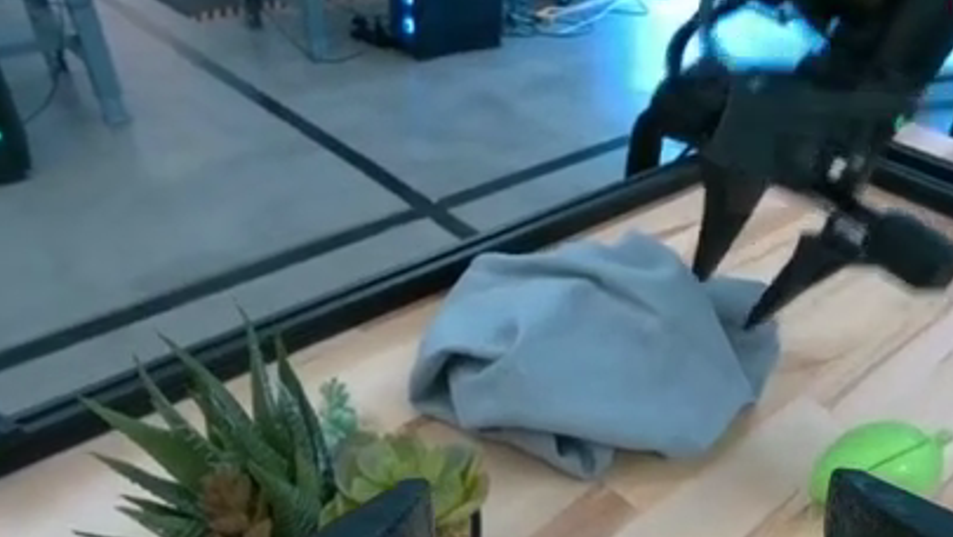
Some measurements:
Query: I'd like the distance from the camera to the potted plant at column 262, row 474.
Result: 26.1 cm
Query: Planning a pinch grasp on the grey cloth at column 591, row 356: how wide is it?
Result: 18.6 cm
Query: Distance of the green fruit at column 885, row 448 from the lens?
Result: 38.7 cm
